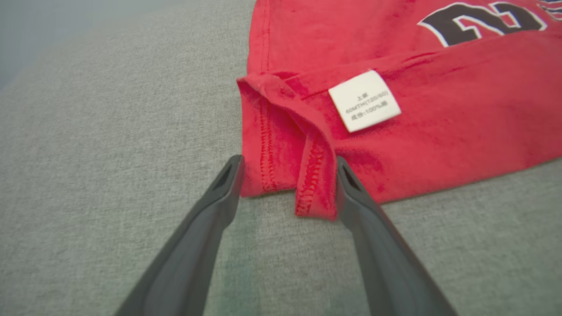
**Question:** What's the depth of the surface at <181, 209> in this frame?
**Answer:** 11.0 cm.

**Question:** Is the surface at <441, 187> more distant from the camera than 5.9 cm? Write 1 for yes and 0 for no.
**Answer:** 1

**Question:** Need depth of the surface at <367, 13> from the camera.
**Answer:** 16.6 cm.

